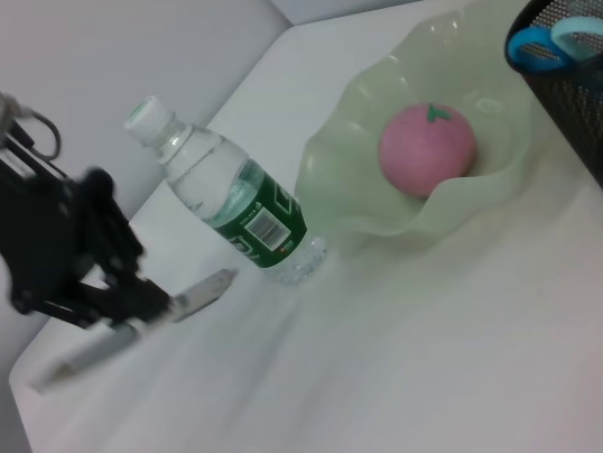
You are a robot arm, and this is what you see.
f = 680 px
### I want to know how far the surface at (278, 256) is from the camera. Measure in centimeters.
50.9

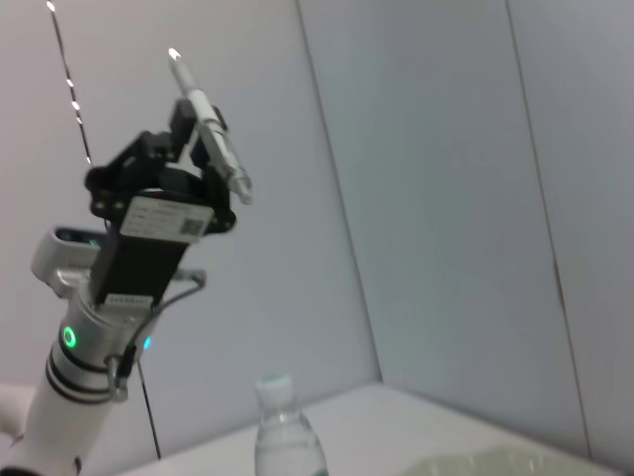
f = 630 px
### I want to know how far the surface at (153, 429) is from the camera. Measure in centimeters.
91.7

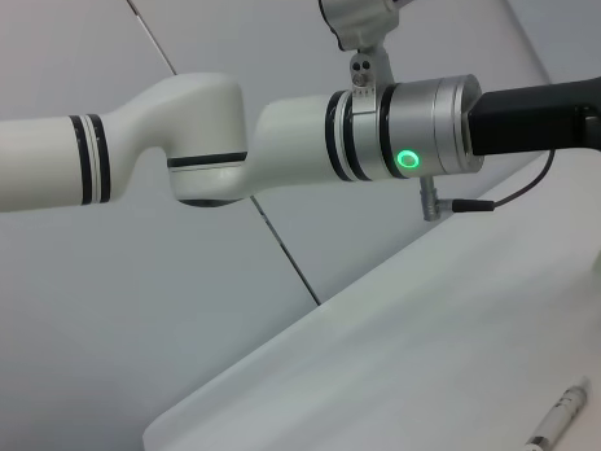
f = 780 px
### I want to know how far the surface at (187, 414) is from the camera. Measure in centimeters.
78.6

